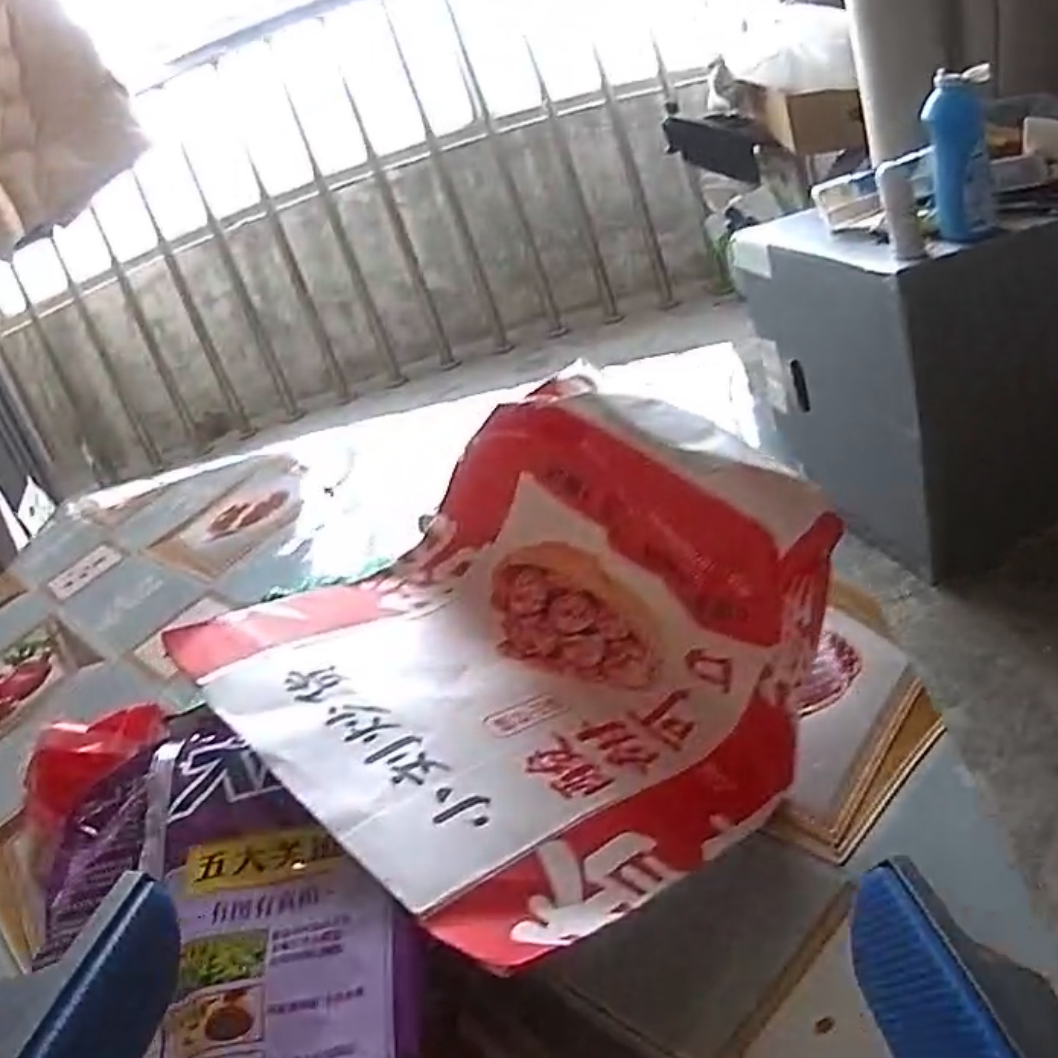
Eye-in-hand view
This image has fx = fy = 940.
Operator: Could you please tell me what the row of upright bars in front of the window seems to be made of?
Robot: The upright bars seem to be made of metal.
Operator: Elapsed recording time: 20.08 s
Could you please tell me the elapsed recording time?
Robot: The elapsed recording time is 20.08 s.
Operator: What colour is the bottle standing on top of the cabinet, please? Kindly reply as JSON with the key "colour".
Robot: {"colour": "blue"}
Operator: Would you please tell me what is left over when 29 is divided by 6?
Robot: Dividing 29 by 6 leaves a remainder of 5.
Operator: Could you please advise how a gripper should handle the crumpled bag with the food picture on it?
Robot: Grip gently by a folded edge.
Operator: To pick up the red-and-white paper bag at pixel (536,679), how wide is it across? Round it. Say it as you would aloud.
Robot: Six inches
